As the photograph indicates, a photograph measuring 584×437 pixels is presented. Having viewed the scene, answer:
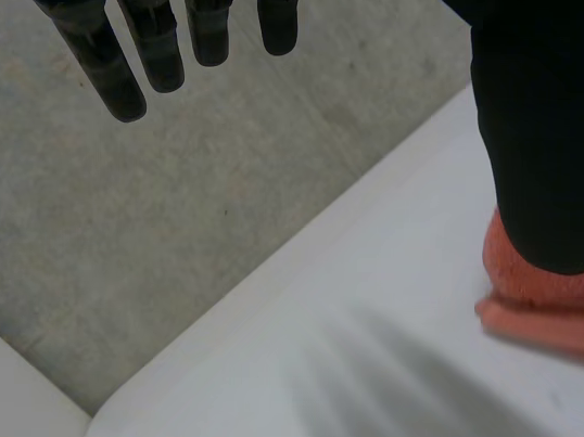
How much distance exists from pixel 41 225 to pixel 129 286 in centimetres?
15.3

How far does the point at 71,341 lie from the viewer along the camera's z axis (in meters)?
0.640

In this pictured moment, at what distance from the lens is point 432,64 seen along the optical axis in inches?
28.27

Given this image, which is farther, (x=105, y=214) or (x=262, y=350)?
(x=105, y=214)

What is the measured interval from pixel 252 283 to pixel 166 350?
17.2 cm

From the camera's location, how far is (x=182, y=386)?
1.621ft

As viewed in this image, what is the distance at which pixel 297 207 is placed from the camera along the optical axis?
0.693 metres

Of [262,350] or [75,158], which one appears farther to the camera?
[75,158]

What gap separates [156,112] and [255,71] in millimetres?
162

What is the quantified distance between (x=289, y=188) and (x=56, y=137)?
13.65 inches

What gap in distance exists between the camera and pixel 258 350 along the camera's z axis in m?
0.437

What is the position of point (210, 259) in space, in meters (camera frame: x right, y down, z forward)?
(-0.129, 0.065, 0.671)

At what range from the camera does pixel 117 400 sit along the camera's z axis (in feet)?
2.015

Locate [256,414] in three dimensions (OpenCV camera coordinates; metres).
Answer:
(-0.028, 0.159, 0.344)

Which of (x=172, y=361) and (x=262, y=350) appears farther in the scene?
(x=172, y=361)

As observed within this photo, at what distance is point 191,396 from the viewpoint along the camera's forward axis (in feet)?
1.495

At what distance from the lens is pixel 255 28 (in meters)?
0.644

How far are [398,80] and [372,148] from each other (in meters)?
0.121

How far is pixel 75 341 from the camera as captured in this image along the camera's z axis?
0.641 meters

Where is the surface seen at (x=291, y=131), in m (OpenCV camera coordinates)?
(-0.001, -0.138, 0.676)

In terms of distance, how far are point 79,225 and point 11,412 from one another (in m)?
0.252
